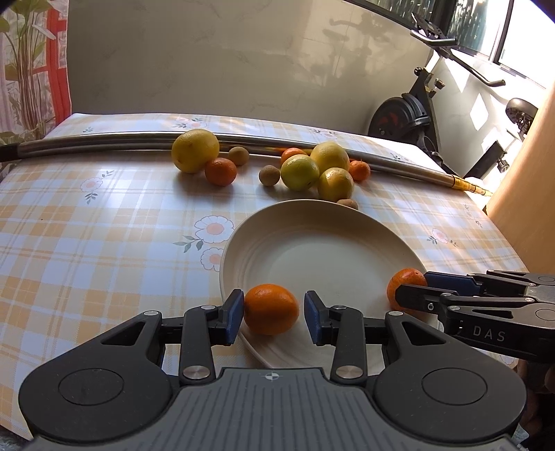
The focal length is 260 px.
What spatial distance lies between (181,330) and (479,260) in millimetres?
418

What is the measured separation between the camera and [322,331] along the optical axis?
9.8cm

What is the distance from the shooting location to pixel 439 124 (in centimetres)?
115.6

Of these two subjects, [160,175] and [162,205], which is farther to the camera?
[160,175]

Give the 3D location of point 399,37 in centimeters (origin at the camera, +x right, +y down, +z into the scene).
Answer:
(78.1, -121.3, 110.5)

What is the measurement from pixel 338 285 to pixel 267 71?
4.521 ft

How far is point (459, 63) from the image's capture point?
0.84m

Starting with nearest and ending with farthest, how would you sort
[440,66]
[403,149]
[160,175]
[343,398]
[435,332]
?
[343,398] < [435,332] < [160,175] < [403,149] < [440,66]

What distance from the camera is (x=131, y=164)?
0.31m

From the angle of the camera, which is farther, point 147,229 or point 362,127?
point 362,127

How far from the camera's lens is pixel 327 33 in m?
1.09

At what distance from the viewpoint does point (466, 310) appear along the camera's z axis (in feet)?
0.39

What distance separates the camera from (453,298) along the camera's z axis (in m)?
0.14

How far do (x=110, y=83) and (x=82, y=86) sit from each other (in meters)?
0.20

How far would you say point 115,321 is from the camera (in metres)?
0.16

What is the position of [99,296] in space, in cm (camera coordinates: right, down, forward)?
(-14.2, 5.0, 17.3)

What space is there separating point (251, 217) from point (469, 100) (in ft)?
4.80

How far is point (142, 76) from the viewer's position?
3.615 ft

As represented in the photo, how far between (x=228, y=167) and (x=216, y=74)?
4.026ft

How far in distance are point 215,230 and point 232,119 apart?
322 millimetres

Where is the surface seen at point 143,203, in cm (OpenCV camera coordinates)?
(-14.2, -3.4, 25.8)

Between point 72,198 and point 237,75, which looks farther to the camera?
point 237,75

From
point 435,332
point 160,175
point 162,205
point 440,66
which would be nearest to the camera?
point 435,332
